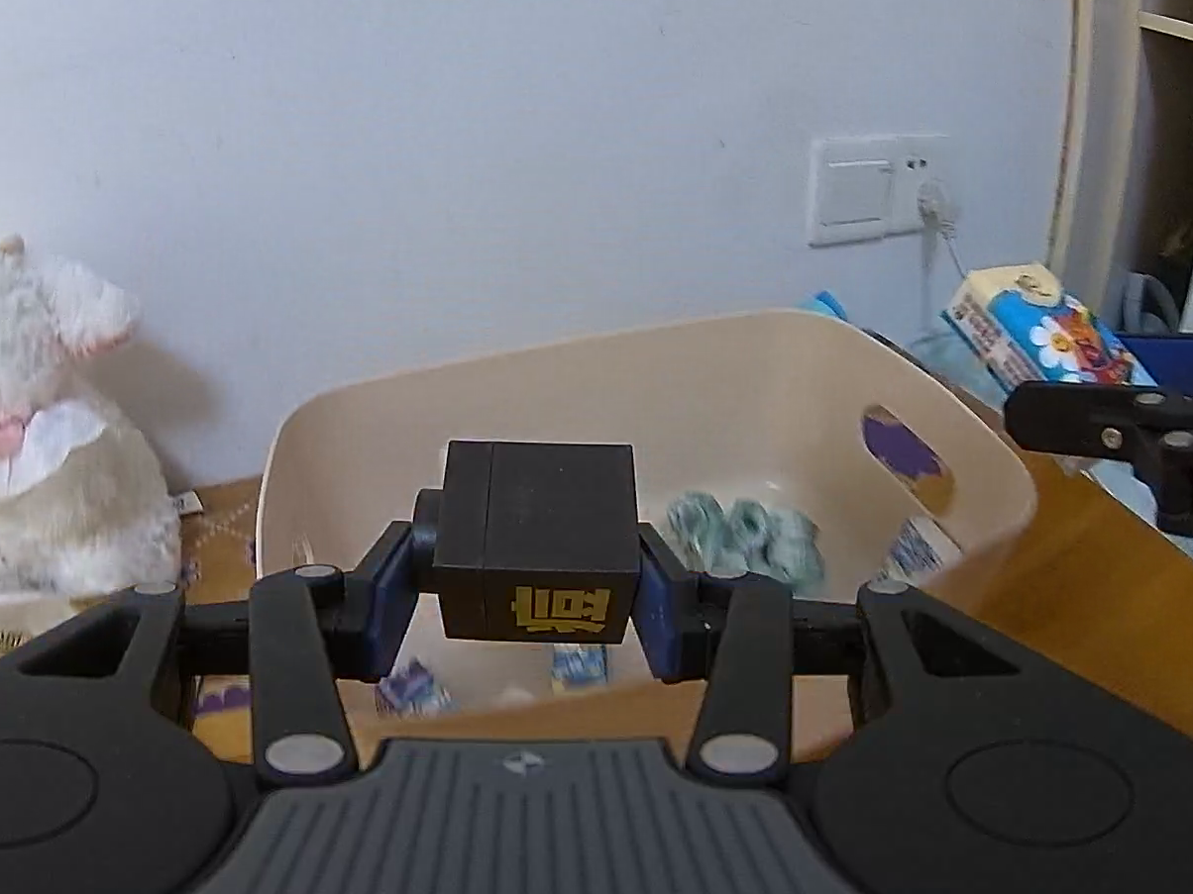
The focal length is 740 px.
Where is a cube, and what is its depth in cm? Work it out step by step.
Position in the image: (538, 544)
Edges: (435, 539), (639, 545)
Apparent size = √((639 - 435)² + (545 - 539)²) = 204 px
Actual size ≈ 3.7 cm
Distance from the camera = focal length × actual size / apparent size = 740 × 3.7 / 204 = 13.4 cm
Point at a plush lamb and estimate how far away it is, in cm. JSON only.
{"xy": [18, 430], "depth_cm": 30.8}
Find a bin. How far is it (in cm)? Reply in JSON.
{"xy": [979, 454], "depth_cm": 27.8}
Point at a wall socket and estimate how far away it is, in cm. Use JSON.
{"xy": [885, 192], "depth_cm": 56.6}
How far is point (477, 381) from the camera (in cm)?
36.7
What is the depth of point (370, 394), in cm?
35.2
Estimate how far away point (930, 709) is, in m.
0.06
